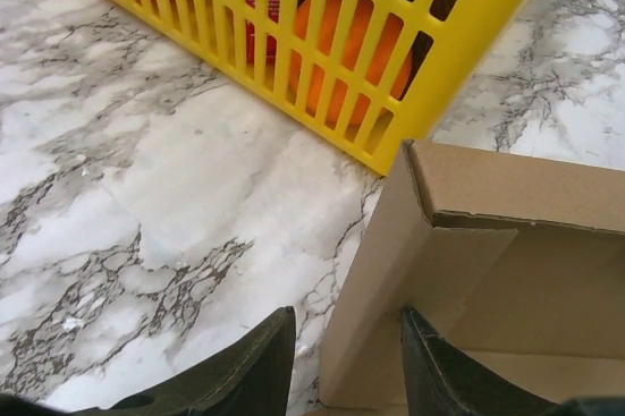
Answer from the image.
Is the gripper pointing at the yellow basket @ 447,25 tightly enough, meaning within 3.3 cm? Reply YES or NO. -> NO.
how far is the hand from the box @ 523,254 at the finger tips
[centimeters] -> 7
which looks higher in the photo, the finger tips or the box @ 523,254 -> The box @ 523,254.
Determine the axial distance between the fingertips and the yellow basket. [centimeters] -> 11
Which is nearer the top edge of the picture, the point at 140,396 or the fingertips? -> The fingertips.
